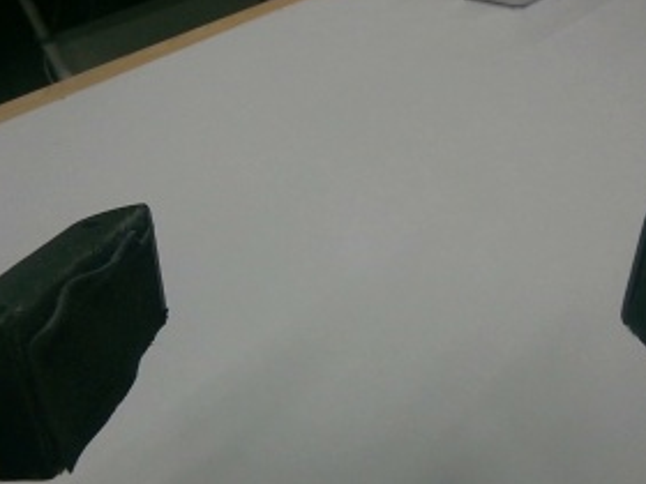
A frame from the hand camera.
Input: Can you tell me whether pixel x=478, y=342 or pixel x=462, y=121 is closer to the camera?
Output: pixel x=478, y=342
Input: Please report the distance between the lens and pixel x=464, y=392. Give it in inches.
Output: 5.8 in
Input: Of pixel x=148, y=392 and pixel x=543, y=130, which has the smaller depth?
Output: pixel x=148, y=392
Input: Tell which is farther away: pixel x=409, y=436 or pixel x=328, y=201.
Output: pixel x=328, y=201
Input: what is distance between pixel x=462, y=121 and pixel x=464, y=392
Give it in inches.
Output: 6.5 in
Input: Estimate the true distance between pixel x=543, y=130 and pixel x=328, y=201. Give it in inches.
Output: 4.6 in
